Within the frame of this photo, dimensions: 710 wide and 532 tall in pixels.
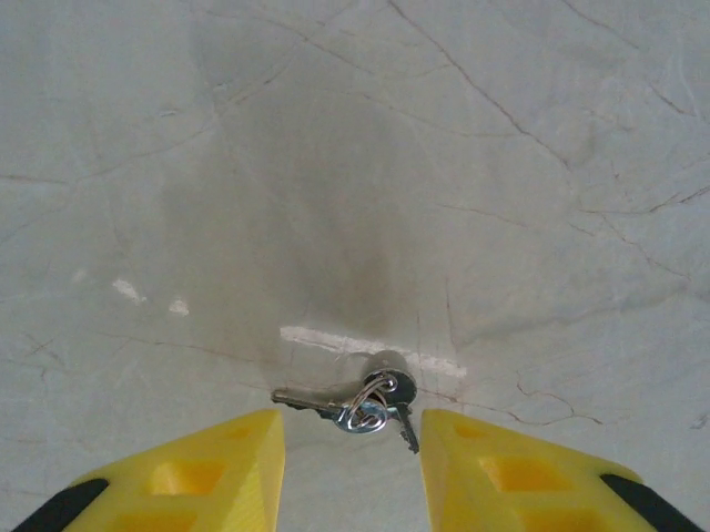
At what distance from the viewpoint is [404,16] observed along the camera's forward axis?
0.273 ft

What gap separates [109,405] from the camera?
106 millimetres

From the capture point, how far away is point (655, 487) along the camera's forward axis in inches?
5.92

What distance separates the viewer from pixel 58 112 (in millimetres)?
81

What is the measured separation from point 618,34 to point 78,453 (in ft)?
0.523

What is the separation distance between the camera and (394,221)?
99 mm

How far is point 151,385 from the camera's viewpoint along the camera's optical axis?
105 millimetres

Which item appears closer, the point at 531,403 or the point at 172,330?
the point at 172,330

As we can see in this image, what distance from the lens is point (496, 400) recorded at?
0.124m

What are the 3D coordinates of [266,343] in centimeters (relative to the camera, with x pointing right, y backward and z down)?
(-2.0, -10.6, 1.8)

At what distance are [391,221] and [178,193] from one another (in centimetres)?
4.6

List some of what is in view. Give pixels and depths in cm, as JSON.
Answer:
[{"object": "key", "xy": [355, 406], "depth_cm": 11.4}, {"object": "table", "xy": [355, 166], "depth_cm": 9.3}]

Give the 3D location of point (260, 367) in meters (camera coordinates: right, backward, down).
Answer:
(-0.022, -0.108, 0.025)

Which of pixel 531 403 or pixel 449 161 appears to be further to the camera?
pixel 531 403

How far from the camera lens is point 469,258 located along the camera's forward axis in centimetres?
10.5

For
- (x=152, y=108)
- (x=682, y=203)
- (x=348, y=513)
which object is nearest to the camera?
(x=152, y=108)

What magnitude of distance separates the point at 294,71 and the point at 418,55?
2.5cm

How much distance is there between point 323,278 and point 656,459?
13.3 centimetres
